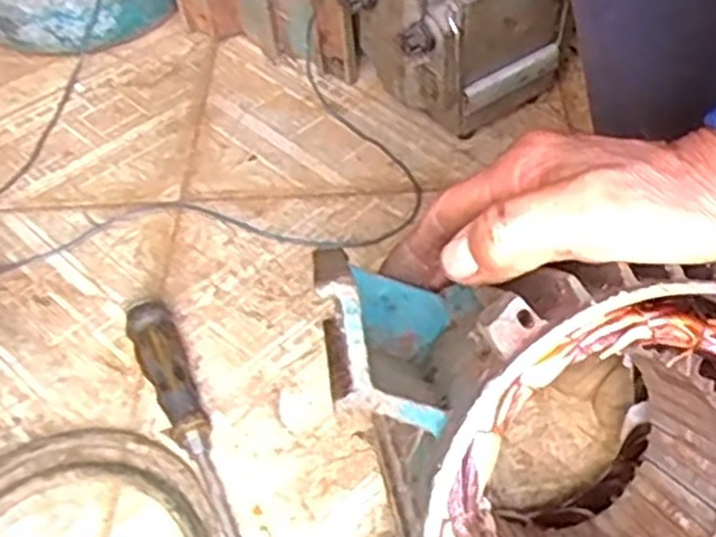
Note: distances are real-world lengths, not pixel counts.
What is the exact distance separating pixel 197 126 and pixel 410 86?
0.600 ft

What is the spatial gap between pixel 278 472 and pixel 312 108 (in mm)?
325

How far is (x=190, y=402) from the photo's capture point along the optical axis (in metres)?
0.525

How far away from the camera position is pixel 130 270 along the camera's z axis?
24.60 inches

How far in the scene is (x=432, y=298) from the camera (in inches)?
13.40

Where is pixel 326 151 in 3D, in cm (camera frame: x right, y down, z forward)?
(-2.1, -9.4, 68.4)

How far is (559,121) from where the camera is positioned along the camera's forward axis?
2.279ft

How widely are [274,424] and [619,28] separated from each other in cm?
30.7

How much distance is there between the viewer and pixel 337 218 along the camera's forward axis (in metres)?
0.637

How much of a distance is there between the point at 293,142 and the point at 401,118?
0.089 meters

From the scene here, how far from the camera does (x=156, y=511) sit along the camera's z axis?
504 mm

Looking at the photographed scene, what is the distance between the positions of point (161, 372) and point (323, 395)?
0.307ft

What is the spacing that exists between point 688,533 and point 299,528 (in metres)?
0.227

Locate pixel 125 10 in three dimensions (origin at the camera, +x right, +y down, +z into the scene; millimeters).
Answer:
(-189, -220, 758)

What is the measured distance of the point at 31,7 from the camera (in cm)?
73.7

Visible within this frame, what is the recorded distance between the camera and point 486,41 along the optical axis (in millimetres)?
607

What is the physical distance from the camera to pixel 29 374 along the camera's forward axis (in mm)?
577

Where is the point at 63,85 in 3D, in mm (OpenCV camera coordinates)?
(-236, -155, 762)
